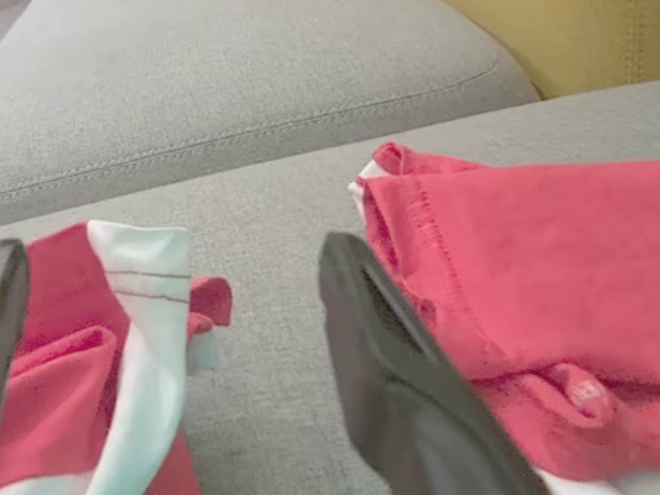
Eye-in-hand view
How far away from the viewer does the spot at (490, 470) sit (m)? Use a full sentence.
Measured from the camera, the spot at (490, 470) is 0.074 m away.
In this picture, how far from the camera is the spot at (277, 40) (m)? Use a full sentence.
In this image, the depth of the spot at (277, 40) is roughly 0.637 m.
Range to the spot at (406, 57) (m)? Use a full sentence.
The camera is separated from the spot at (406, 57) by 0.599 m.
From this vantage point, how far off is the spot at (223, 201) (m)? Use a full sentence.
From the look of it, the spot at (223, 201) is 0.379 m from the camera.
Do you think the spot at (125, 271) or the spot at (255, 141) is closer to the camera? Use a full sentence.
Between the spot at (125, 271) and the spot at (255, 141), the lens is nearest to the spot at (125, 271).
